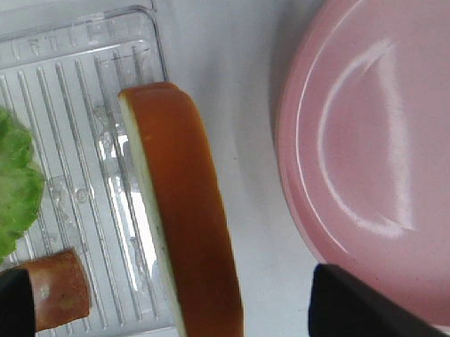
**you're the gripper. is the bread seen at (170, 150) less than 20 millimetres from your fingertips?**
no

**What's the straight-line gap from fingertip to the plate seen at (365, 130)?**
My estimate: 0.177 metres.

